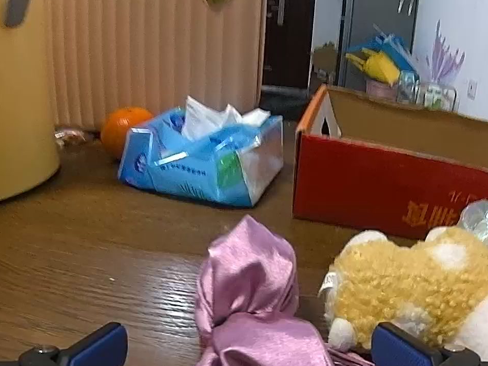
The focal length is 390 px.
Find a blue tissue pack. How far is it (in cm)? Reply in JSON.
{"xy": [196, 161], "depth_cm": 30.5}
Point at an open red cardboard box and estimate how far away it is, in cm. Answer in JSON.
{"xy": [381, 181], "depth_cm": 26.6}
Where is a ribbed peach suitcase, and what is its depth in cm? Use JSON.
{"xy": [150, 33], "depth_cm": 37.6}
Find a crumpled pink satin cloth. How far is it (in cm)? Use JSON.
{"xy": [258, 341], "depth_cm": 13.5}
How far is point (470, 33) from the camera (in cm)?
151.9
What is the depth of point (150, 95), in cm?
41.4
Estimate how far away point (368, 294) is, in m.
0.163
